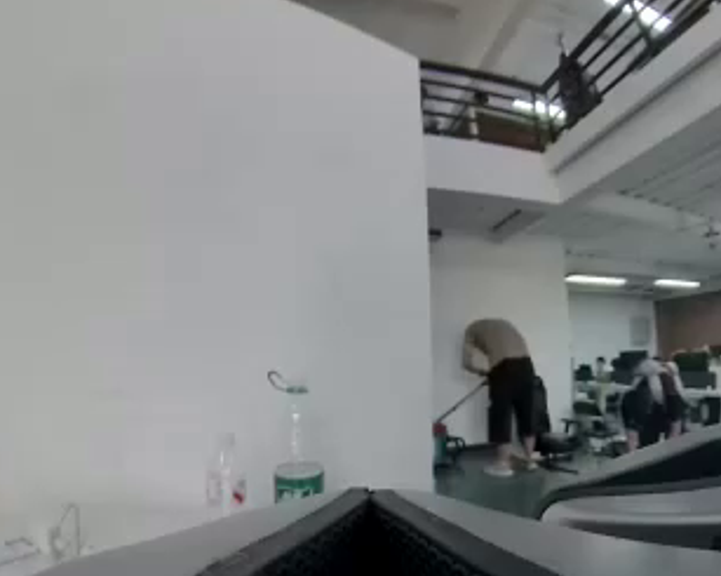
How far is the surface at (308,64) from me, looking through this camera, in mm? Leave out the unit.
872
Find the distance between the surface at (517,553) and the camera. Answer in mm. Leave out the unit.
61
What's the range from the camera to the surface at (348,90), in mm? Leave out the unit.
884
Depth to the surface at (583,405), please. Answer in mm. Leave out the unit.
3512
Taking 2000 millimetres as the threshold, is the surface at (196,43) beyond it from the camera?
Nope.
How far would I have to move to get from the surface at (517,553) to the surface at (590,88) in a straight line, in mm? Leave out the unit.
3802
